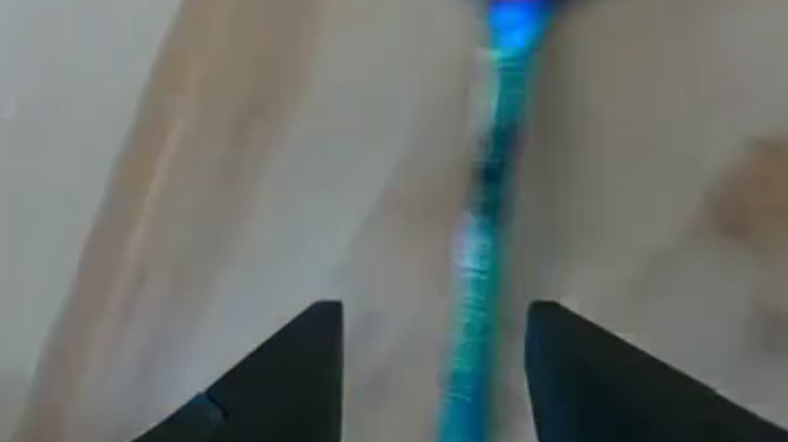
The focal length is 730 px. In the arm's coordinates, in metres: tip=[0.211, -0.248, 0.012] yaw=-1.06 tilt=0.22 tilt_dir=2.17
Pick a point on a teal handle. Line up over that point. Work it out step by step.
Teal handle: pixel (489, 195)
Where the gripper would land: (455, 262)
Gap right in the image ≈ 0.005 m
Gap up in the image ≈ 0.015 m
Image right, in the arm's axes = (cos(yaw), sin(yaw)) = (cos(-1.06), sin(-1.06)) = (0.489, -0.872)
Image up, in the arm's axes = (-sin(yaw), cos(yaw)) = (0.872, 0.489)
Move = gap right × image right + gap up × image up = 0.005 × (0.489, -0.872) + 0.015 × (0.872, 0.489) = (0.016, 0.003) m
Target = tip + move = (0.211, -0.248) + (0.016, 0.003) = (0.227, -0.245) m
Distance to move = √(0.016² + 0.003²) = 0.016 m
Already lined up (within 0.02 m)? 0.016 < 0.02, so yes
